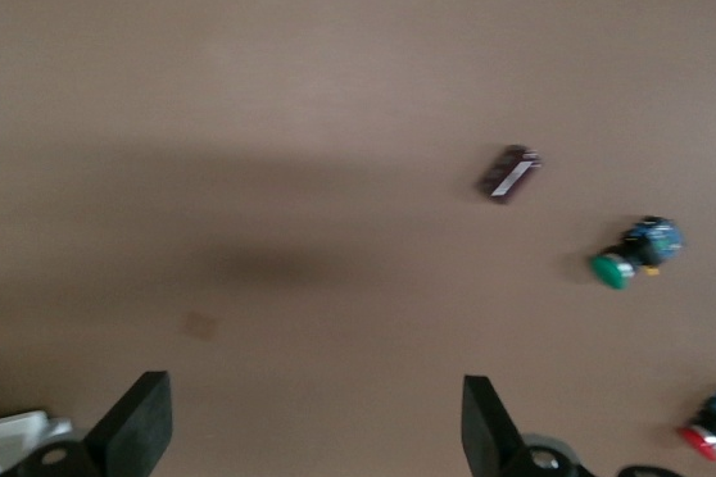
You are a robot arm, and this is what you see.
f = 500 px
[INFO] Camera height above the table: 45.1 cm.
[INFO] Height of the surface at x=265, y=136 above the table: 0.0 cm.
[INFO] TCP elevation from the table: 29.9 cm.
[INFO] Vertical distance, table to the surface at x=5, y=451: 1.8 cm.
